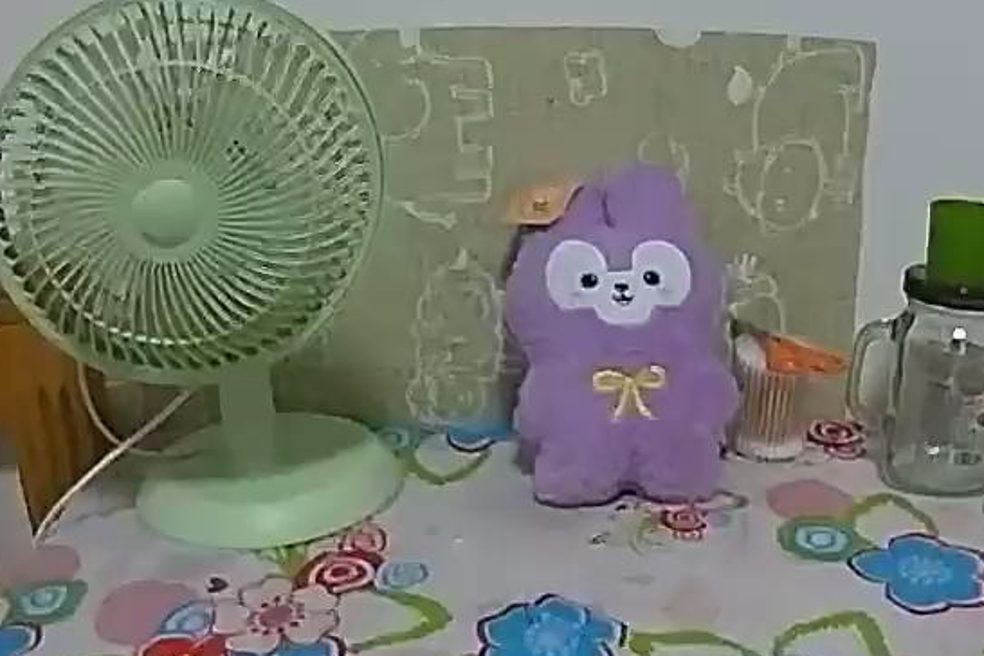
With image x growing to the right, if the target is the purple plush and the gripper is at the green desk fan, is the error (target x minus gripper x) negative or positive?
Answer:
Positive.
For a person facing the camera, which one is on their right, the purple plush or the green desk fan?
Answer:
The green desk fan.
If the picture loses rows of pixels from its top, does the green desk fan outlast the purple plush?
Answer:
No.
